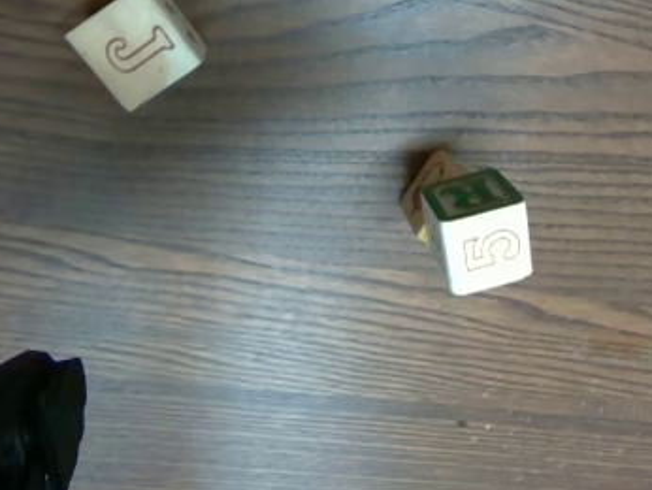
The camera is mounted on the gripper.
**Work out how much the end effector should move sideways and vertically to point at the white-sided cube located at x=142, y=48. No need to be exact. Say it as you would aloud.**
Seven centimetres left, two centimetres up

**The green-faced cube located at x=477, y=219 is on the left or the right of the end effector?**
Right

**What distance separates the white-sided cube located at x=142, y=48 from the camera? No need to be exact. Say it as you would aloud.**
Nineteen centimetres

